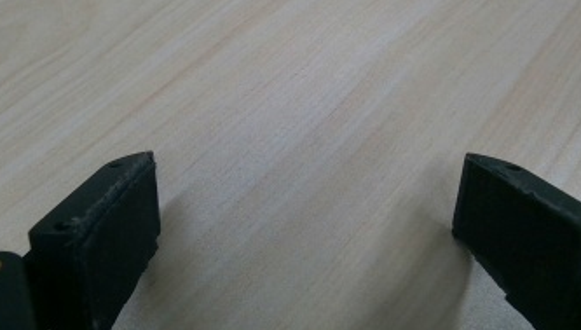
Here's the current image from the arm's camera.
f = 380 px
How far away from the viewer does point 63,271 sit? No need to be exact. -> 2 inches
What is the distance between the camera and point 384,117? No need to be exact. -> 5 inches
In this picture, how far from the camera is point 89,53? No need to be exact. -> 5 inches
